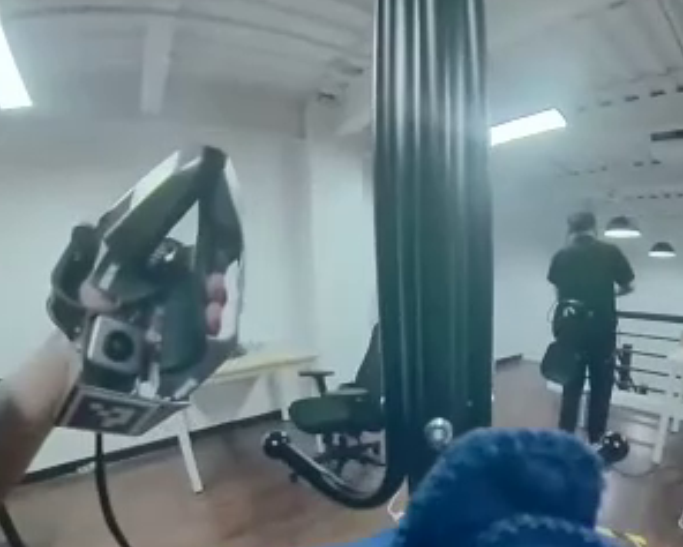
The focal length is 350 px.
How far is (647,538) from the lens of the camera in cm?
94.0

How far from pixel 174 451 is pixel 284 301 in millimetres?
1672

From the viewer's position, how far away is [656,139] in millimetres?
2709

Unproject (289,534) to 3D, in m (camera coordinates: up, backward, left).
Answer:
(-1.336, -1.554, 0.358)

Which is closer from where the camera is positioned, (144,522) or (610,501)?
(610,501)

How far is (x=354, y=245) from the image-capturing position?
351.6 cm

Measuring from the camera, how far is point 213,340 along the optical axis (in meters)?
0.21

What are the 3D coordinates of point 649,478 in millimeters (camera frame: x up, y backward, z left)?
(-1239, -1401, -1970)

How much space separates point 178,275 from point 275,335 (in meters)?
3.21

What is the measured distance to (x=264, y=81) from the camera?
3.16 metres

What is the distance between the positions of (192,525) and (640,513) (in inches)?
105.26

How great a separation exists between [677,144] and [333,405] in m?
4.03

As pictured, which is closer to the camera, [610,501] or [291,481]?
[610,501]

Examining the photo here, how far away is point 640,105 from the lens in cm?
256.8

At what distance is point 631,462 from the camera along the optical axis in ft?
5.35

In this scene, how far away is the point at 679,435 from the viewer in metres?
1.80

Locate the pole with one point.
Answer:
(432, 146)

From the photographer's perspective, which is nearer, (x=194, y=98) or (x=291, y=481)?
(x=291, y=481)
